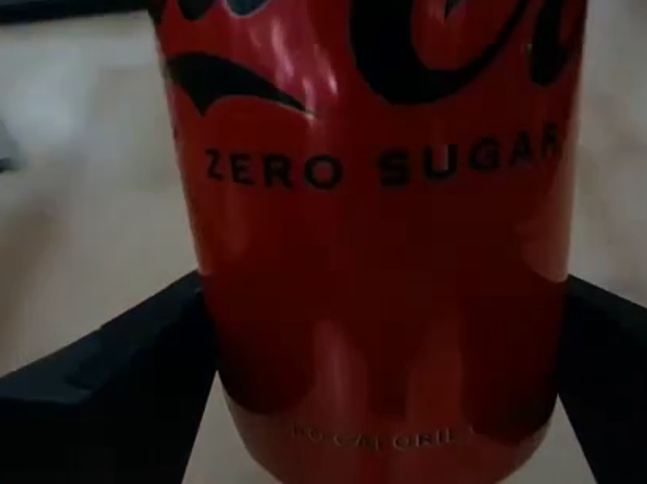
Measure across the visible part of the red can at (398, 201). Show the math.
Physical span ≈ 5.5 cm
Endpoints: (188, 201), (570, 201)
Span in pixels = 570 − 188 = 382 px
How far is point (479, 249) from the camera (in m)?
0.065
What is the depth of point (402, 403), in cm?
7.0
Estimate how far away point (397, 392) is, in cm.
6.9
